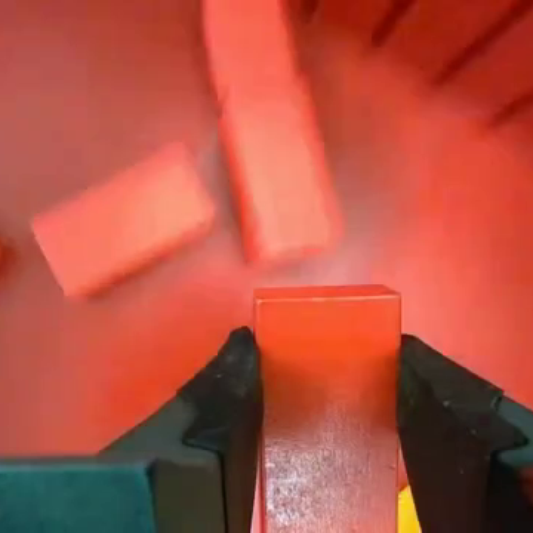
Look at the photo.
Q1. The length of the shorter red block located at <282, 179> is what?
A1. ~62 millimeters

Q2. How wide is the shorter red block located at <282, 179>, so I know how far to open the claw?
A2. ~37 millimeters

